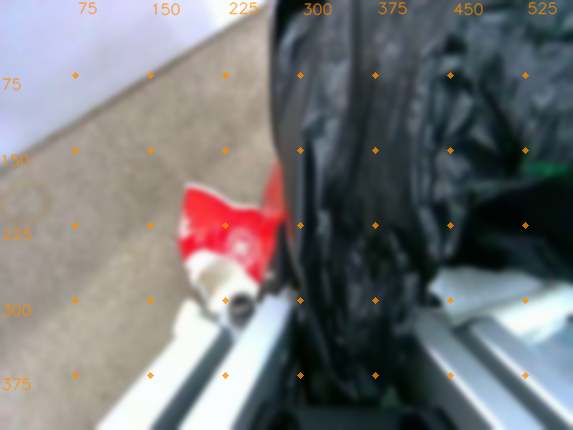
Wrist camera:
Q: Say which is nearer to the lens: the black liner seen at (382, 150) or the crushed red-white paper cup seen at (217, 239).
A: The black liner is closer to the camera.
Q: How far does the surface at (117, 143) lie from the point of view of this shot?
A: 15.0 in, roughly.
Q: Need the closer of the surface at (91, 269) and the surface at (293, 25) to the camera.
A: the surface at (293, 25)
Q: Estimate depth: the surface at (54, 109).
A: I'd estimate 12.8 in.
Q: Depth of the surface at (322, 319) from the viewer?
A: Depth: 3.1 in.
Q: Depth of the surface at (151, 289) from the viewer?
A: I'd say 13.3 in.
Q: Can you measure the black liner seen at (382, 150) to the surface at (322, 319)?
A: About 1.4 in, straight-line.
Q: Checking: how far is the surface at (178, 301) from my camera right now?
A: I'd say 13.3 in.
